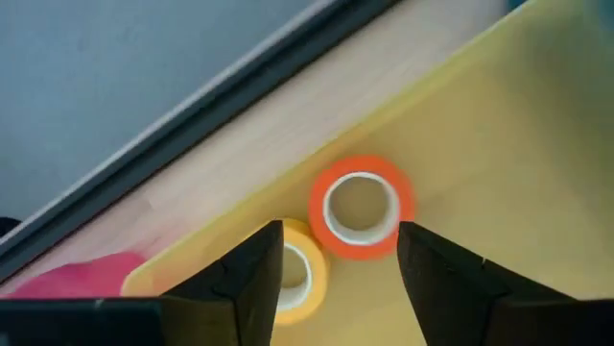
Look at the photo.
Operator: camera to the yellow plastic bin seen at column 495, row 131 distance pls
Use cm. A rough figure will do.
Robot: The depth is 18 cm.
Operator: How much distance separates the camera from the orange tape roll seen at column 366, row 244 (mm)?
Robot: 175 mm, roughly.
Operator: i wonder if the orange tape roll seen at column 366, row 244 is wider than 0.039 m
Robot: Yes
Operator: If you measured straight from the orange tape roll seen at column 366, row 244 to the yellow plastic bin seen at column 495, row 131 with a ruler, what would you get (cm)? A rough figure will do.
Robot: They're about 10 cm apart.
